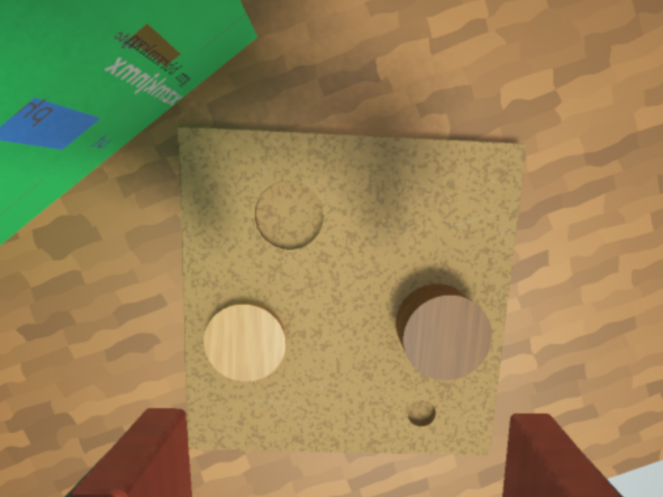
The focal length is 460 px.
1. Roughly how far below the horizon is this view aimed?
83°.
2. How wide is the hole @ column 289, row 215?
3 centimeters.
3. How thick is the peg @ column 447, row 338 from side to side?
4 centimeters.
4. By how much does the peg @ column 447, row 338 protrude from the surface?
3 centimeters.
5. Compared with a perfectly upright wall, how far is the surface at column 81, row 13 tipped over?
0°.
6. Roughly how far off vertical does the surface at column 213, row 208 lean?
90°.
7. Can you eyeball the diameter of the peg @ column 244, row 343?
4 centimeters.
